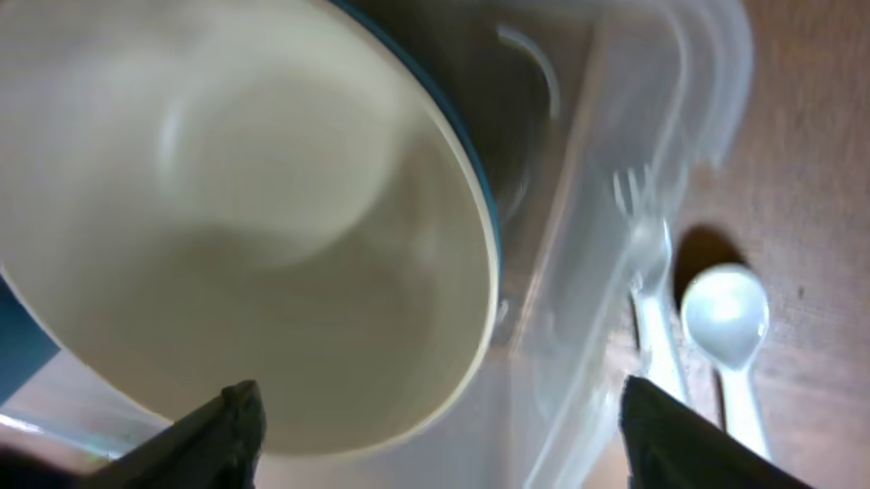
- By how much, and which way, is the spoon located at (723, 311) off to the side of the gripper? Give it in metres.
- 0.121 m to the right
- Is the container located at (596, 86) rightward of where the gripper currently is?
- Yes
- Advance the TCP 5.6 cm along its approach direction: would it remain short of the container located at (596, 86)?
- Yes
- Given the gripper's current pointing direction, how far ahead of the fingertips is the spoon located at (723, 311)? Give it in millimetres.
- 83 mm
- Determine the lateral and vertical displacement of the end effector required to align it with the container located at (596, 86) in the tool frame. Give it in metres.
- 0.061 m to the right; 0.056 m up
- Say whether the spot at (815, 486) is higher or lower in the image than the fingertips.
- Lower
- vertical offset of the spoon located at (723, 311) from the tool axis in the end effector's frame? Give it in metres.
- 0.030 m down
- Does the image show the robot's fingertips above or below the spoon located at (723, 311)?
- Below
